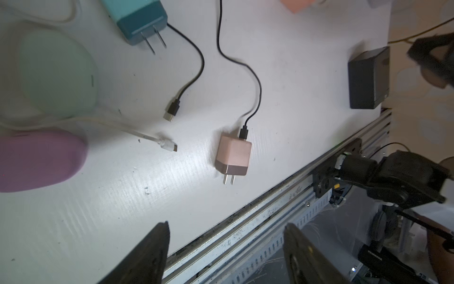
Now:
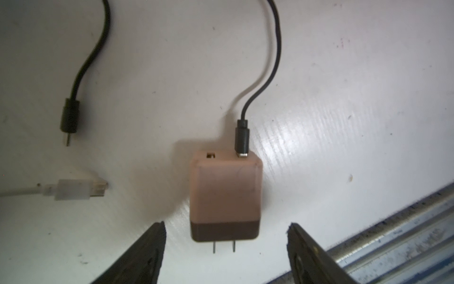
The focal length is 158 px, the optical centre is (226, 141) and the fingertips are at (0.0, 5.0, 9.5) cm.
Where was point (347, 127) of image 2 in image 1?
[275, 137]
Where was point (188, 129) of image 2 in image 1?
[220, 125]
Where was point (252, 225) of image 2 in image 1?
[246, 168]
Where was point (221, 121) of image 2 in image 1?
[234, 124]
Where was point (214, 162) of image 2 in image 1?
[236, 140]
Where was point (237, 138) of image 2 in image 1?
[241, 133]
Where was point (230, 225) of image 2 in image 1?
[239, 167]
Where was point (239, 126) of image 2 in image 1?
[244, 128]
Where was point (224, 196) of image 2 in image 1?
[238, 154]
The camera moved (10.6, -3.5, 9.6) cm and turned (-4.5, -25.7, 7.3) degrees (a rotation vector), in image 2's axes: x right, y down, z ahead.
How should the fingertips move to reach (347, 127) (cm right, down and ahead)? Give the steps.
Same point in image 1: (275, 137)
Lens distortion: small, but non-square pixels can throw off triangulation
Estimated depth: about 10.8 cm
Right of the camera = (x - centre x) * depth / focal length = (347 - 226) * 10.8 / 158 = 8.3 cm
Down from the camera = (y - centre y) * depth / focal length = (127 - 141) * 10.8 / 158 = -1.0 cm
Offset = (right, down, depth) - fingertips = (8.3, -1.0, 10.8) - (0.0, 5.0, 9.5) = (8.3, -6.0, 1.3) cm
Between the fingers? no
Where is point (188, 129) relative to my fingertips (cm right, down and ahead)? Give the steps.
Same point in image 1: (220, 125)
Lens distortion: small
Corrected for the turn = (220, 125) rotated by (4.5, 25.7, -7.3) degrees = (292, 106)
Shift in x = 292 - 188 = 104 px
Pixels from centre = 292 - 226 = 66 px
Depth = (focal length * move right - pixels from centre * move ahead) / shift = (158 * 10.6 - 66 * 9.6) / 104 = (1674.8 - 633.6) / 104 = 1041.2 / 104 = 10.0 cm
Right of the camera = (x - centre x) * depth / focal length = (188 - 226) * 10.0 / 158 = -2.4 cm
Down from the camera = (y - centre y) * depth / focal length = (129 - 141) * 10.0 / 158 = -0.8 cm
Offset = (right, down, depth) - fingertips = (-2.4, -0.8, 10.0) - (0.0, 5.0, 9.5) = (-2.4, -5.8, 0.5) cm
Between the fingers? no
